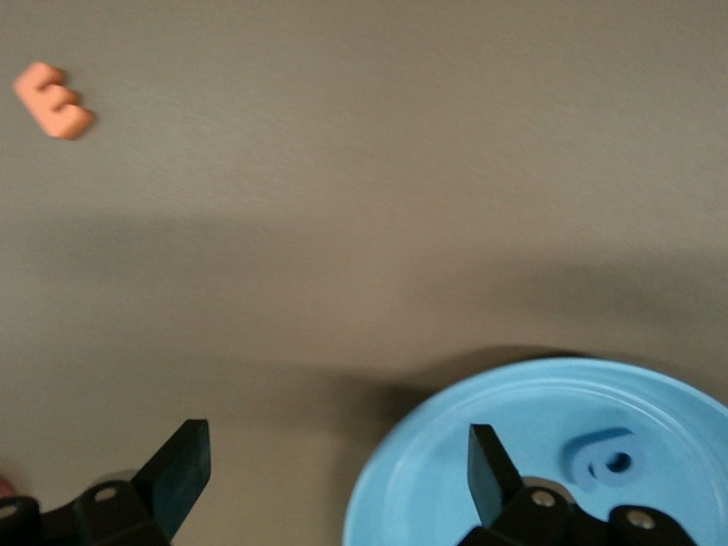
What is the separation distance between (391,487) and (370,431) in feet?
0.092

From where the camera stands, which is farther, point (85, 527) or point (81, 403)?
point (81, 403)

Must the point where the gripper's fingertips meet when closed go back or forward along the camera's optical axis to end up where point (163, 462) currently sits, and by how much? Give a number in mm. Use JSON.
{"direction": "back", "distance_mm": 44}

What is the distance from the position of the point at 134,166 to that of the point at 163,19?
2.73 inches

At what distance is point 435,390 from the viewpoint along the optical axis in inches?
8.54

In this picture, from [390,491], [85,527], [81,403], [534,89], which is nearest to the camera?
[85,527]

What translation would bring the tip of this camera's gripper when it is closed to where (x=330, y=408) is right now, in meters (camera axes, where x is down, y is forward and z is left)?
(0.005, 0.061, 0.009)

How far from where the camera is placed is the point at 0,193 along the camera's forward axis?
0.227m

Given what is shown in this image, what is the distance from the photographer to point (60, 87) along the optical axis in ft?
0.678

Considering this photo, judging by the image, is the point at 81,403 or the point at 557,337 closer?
the point at 557,337

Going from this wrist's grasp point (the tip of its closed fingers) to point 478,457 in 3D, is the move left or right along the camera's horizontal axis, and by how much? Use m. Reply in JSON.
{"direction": "right", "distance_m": 0.044}

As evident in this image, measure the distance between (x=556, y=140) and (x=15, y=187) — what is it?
0.877 feet

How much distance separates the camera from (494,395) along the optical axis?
20.1 cm

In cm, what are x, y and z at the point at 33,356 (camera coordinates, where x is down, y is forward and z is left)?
(4.3, 24.1, 18.4)

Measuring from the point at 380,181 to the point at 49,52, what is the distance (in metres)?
0.173

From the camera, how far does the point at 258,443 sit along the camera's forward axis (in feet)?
0.765

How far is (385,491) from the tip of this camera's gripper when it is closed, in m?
0.066

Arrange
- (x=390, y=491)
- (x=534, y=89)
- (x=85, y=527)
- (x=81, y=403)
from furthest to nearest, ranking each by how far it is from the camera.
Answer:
(x=81, y=403), (x=390, y=491), (x=534, y=89), (x=85, y=527)

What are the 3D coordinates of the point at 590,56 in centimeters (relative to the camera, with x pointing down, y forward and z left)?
(-9.4, 18.5, -9.5)

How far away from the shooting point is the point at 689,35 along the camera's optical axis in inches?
7.07

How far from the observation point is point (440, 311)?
21.0cm

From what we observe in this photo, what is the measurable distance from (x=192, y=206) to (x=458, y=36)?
0.478 ft

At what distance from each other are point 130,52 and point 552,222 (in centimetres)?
21.3

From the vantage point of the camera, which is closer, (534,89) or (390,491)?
(534,89)

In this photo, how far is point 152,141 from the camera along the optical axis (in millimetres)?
213

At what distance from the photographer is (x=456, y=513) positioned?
219 mm

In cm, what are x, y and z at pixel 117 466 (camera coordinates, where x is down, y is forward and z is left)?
(10.7, 24.6, 14.1)
